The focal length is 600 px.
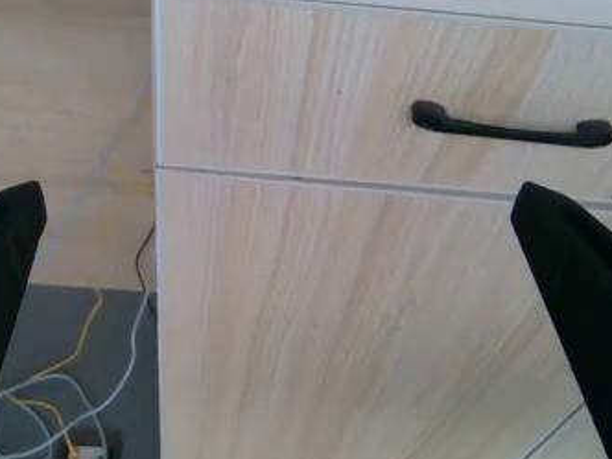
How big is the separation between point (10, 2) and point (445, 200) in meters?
0.69

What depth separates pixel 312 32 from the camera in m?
0.34

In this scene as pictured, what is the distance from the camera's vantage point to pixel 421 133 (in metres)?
0.40

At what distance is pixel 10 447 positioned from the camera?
103.5 cm

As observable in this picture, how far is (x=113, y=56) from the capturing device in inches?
34.76

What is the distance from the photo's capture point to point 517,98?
1.262 feet

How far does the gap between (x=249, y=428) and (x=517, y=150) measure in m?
0.44

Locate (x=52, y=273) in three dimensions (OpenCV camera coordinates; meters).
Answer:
(-0.525, 0.093, 1.229)

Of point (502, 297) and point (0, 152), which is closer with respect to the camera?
point (502, 297)

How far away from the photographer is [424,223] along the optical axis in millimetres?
459

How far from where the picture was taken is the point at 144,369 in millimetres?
1158

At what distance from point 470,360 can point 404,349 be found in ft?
0.22

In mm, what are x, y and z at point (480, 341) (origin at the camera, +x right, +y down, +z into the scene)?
(154, 102, 577)

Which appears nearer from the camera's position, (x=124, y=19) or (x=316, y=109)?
(x=316, y=109)

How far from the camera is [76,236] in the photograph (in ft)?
3.78

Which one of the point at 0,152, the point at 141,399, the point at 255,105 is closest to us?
the point at 255,105

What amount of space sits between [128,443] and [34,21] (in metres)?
0.72
